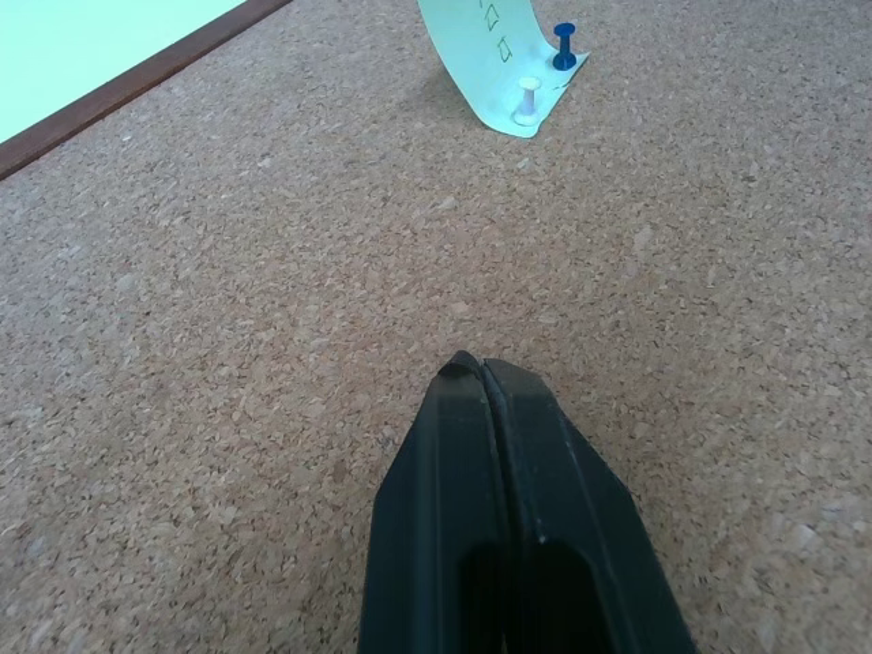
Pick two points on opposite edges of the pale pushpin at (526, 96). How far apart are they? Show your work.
Actual size ≈ 1.4 cm
Edges: (525, 124), (527, 77)
Apparent size = sqrt((527 - 525)^2 + (124 - 77)^2) = 47 px
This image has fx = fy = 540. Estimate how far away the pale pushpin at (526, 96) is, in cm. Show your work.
Distance from the camera = focal length * actual size / apparent size = 540 * 1.4 / 47 = 16.1 cm
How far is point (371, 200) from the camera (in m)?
0.144
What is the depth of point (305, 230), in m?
0.140
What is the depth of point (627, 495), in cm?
7.0
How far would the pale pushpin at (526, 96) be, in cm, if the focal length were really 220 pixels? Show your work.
Distance from the camera = focal length * actual size / apparent size = 220 * 1.4 / 47 = 6.6 cm
